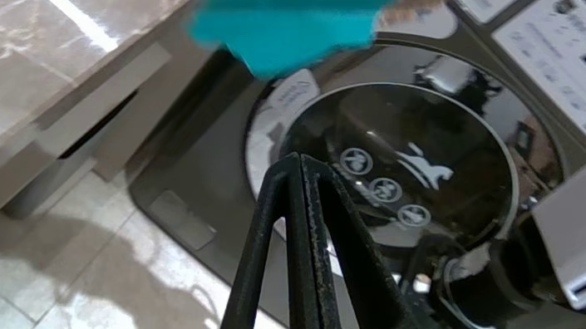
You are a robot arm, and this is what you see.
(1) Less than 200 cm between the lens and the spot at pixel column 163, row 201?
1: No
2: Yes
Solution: 2
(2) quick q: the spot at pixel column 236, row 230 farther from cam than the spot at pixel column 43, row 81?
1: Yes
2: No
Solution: 1
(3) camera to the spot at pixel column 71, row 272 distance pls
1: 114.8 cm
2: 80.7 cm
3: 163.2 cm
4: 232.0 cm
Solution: 1
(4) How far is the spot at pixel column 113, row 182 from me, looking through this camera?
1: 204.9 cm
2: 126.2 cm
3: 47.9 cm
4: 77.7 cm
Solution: 2
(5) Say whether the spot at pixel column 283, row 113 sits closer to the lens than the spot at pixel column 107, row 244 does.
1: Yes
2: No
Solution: 1
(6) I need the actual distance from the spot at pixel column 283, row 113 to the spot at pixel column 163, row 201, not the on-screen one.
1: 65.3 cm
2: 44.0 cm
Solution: 2
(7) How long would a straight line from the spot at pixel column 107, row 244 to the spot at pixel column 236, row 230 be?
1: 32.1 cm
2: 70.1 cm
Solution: 1
